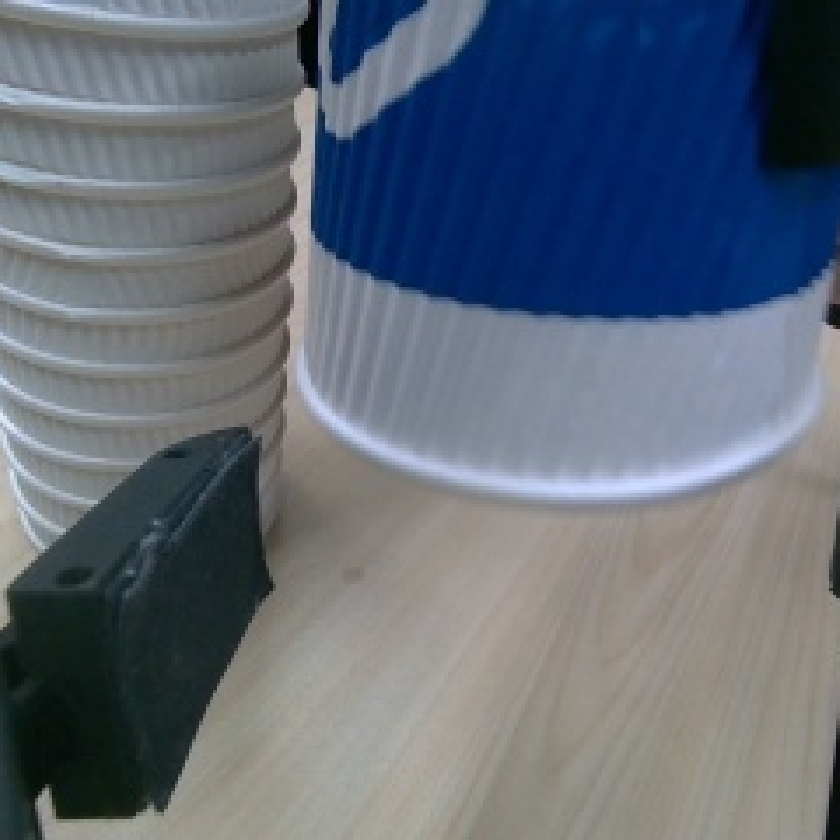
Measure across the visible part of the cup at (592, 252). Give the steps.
Physical size ≈ 6.7 cm
Endpoints: (313, 252), (831, 252)
Size in pixels = 831 - 313 = 518 px
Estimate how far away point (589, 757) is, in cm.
20.6
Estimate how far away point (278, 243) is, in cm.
18.5
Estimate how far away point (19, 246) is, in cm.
15.5
